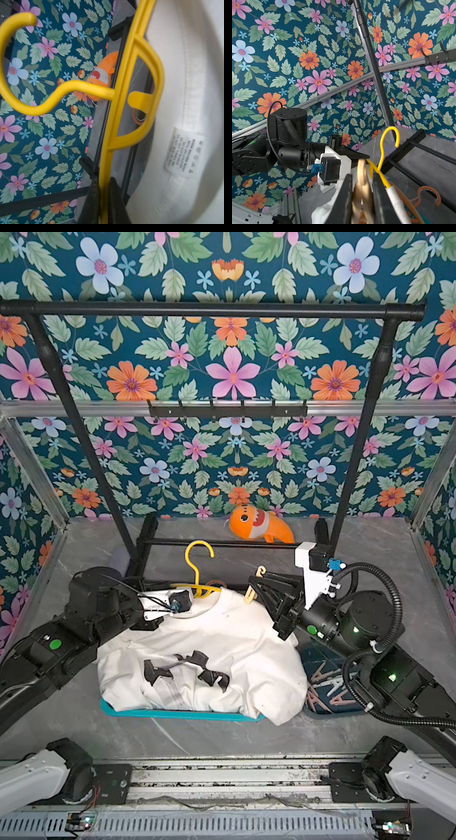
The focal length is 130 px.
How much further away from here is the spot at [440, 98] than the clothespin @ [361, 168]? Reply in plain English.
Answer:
In this image, the spot at [440, 98] is behind the clothespin @ [361, 168] by roughly 44 cm.
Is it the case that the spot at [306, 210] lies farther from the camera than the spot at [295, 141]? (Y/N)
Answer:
Y
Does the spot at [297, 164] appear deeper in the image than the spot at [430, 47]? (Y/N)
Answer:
N
